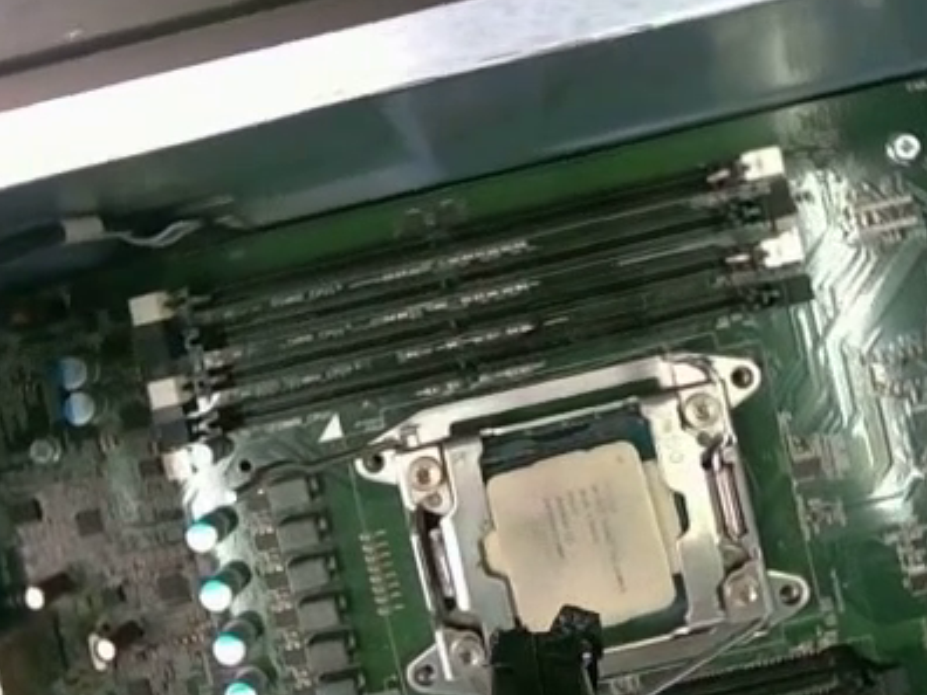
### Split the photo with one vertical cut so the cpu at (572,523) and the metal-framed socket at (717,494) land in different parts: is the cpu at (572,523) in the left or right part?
left

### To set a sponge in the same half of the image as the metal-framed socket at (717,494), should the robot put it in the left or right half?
right

